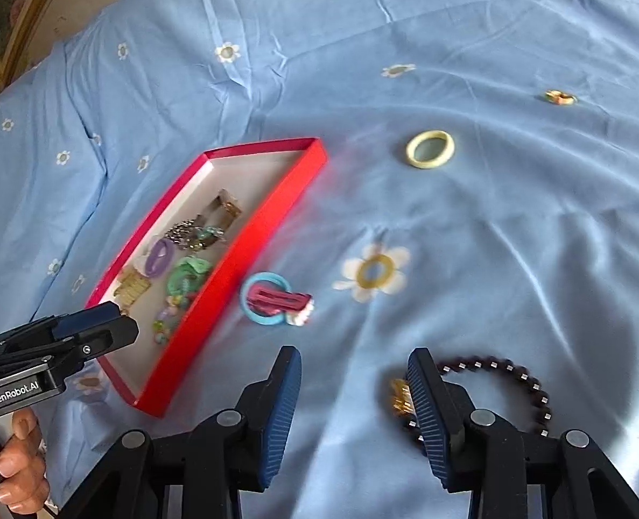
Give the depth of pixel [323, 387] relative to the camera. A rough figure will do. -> 6 in.
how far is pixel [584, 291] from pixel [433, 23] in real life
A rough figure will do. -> 17 in.
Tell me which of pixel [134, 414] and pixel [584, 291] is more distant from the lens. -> Pixel [134, 414].
